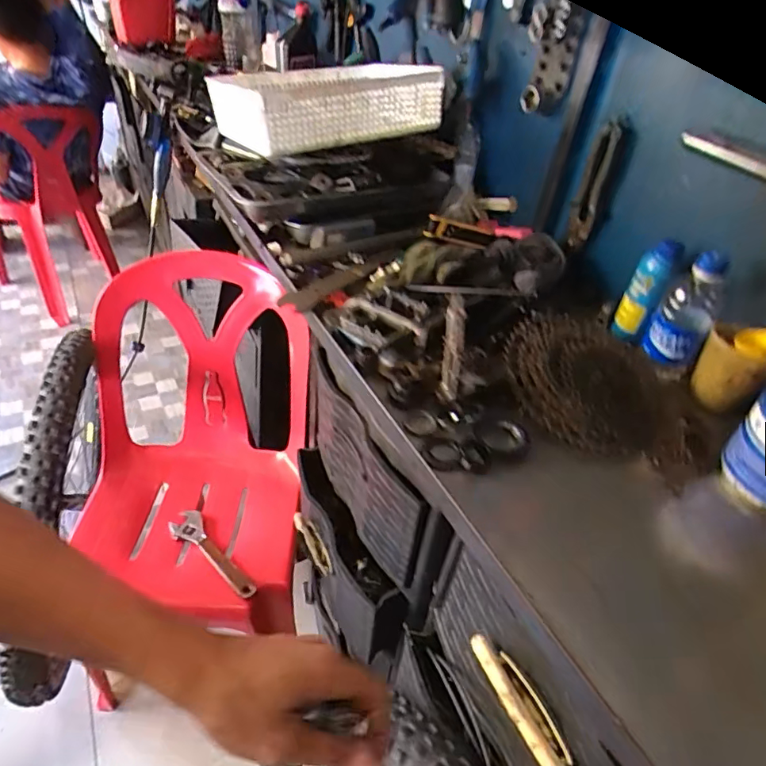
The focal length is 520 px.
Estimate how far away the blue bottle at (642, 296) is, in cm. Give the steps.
Opposite edges: (674, 240), (617, 336)
Actual size ~ 14.1 cm
Apparent size = sqrt((674 - 617)**2 + (336 - 240)**2) = 112 px
Depth = focal length * actual size / apparent size = 520 * 14.1 / 112 = 65.5 cm
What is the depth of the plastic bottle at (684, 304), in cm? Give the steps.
Opposite edges: (718, 252), (657, 366)
Actual size ~ 15.3 cm
Apparent size = sqrt((718 - 657)**2 + (366 - 252)**2) = 129 px
Depth = focal length * actual size / apparent size = 520 * 15.3 / 129 = 61.7 cm
